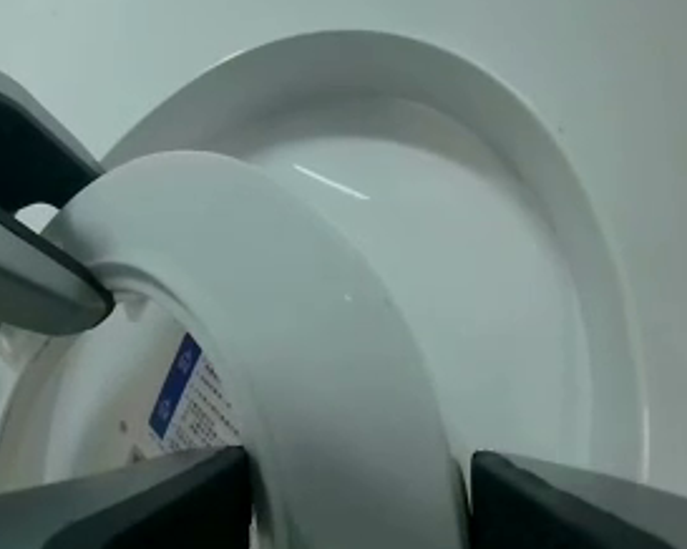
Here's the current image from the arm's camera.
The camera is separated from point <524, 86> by 7.0 inches.
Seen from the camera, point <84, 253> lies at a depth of 5.0 inches.
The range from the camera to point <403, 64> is 6.2 inches.
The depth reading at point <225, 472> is 3.1 inches.
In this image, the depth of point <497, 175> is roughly 6.3 inches.
